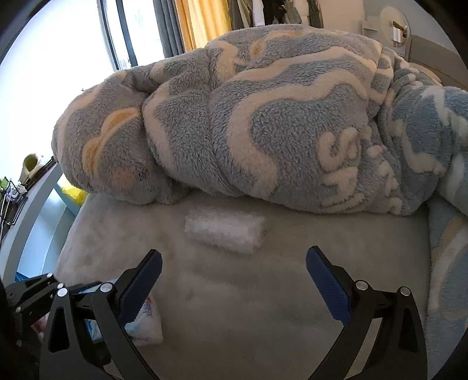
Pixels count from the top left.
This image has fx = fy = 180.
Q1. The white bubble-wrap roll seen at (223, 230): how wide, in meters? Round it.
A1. Probably around 0.03 m.

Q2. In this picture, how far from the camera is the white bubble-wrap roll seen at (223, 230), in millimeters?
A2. Close to 138 mm.

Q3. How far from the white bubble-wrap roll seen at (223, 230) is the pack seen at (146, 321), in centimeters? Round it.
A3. It's about 9 cm.

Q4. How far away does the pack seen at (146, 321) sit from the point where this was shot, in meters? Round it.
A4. Depth: 0.09 m.

